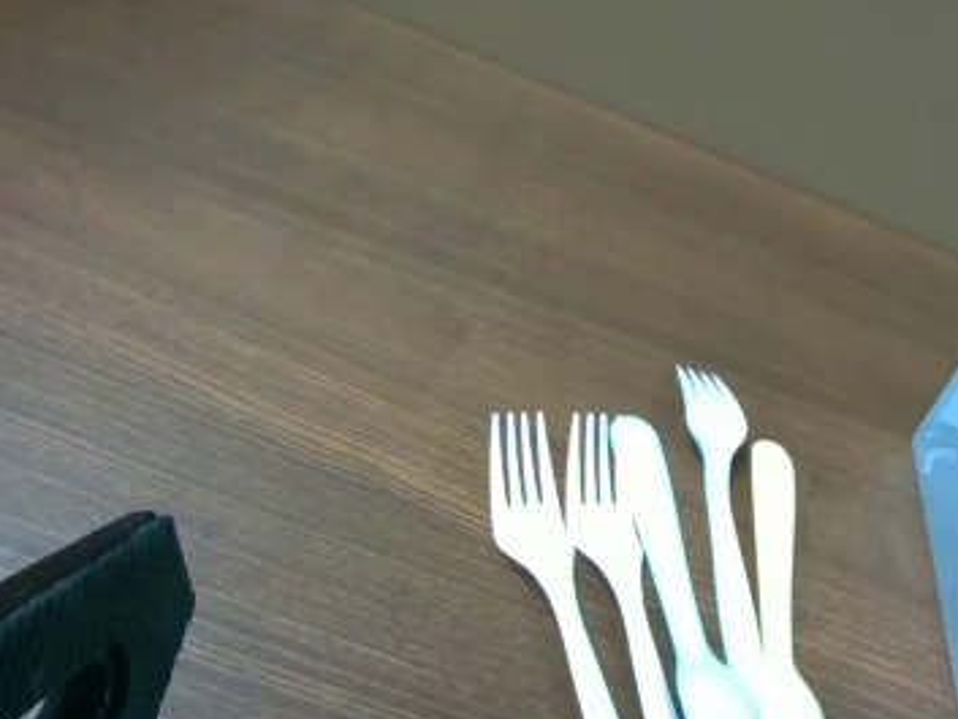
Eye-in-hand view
Q: Forward distance along the approach axis, fingertips to the white utensil handle @ (774, 468)? Use centimetres. Leave out the unit.
A: 22.0
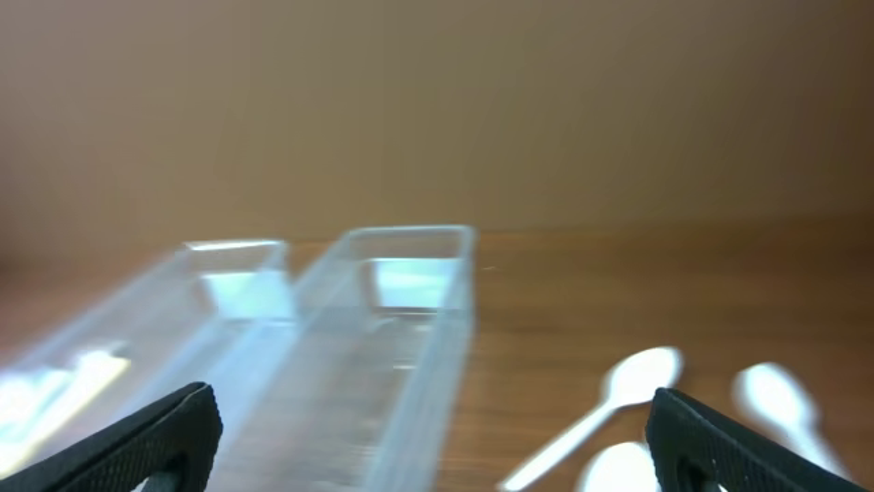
Q: Forward distance along the approach axis, fingertips to the white spoon @ (647, 371)? Use centimetres. Leave out the unit.
A: 20.1
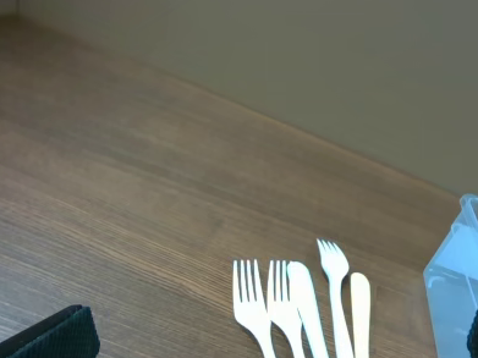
Q: Forward distance along the approach axis, fingertips to the white fork @ (252, 317)? Use centimetres. Leave out the unit.
A: 15.7
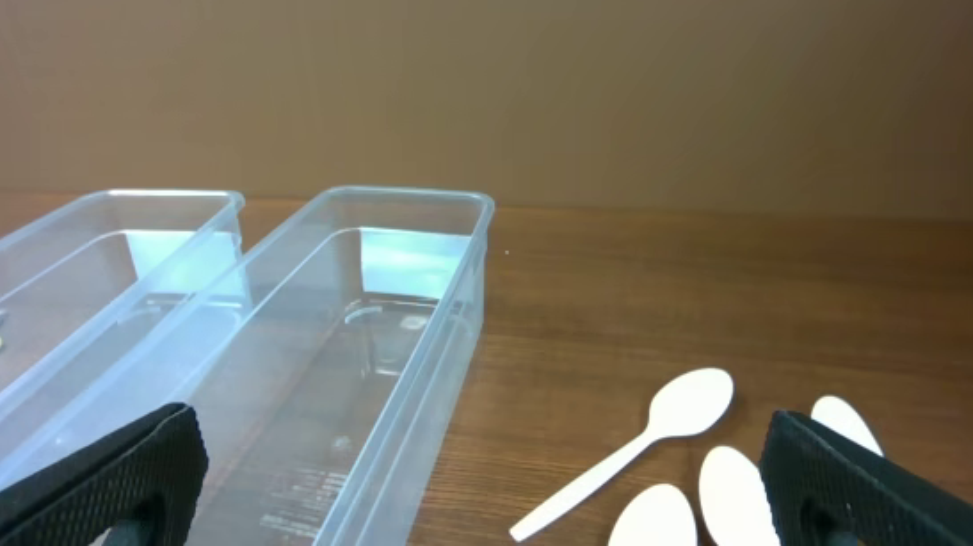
Q: Forward distance along the approach axis, fingertips to the white utensil handle @ (587, 482)? Use centimetres. Leave out the unit.
A: 15.1
